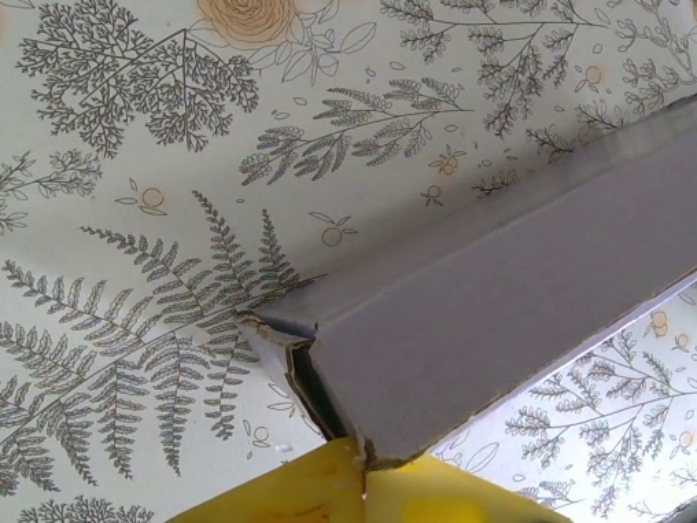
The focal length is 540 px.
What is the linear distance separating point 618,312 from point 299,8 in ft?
0.614

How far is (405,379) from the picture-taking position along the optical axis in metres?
0.090

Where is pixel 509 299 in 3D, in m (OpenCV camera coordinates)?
(0.030, 0.007, 0.098)

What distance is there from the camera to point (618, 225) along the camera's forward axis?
4.27 inches

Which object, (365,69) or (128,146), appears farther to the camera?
(365,69)

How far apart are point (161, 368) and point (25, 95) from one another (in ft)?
0.370

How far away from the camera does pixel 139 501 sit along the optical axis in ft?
0.680

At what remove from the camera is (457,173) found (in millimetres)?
247

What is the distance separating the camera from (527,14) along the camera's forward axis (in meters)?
0.258

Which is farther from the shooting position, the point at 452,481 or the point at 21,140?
the point at 21,140

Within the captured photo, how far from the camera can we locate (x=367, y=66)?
0.234 metres

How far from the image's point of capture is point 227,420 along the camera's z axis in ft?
0.712

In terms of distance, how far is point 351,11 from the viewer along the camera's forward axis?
0.763 ft

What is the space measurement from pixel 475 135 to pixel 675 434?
7.78 inches

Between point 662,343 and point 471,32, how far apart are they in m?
0.190

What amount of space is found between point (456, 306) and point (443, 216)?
0.152 metres

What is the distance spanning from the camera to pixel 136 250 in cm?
20.7

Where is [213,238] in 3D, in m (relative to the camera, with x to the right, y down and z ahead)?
(-0.054, -0.009, 0.216)

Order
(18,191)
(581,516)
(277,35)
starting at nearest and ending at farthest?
(18,191)
(277,35)
(581,516)

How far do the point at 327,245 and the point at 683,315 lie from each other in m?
0.204

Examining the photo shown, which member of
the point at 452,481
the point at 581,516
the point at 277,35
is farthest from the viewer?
the point at 581,516

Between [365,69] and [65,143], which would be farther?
[365,69]

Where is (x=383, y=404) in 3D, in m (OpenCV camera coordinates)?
(0.006, 0.024, 0.088)
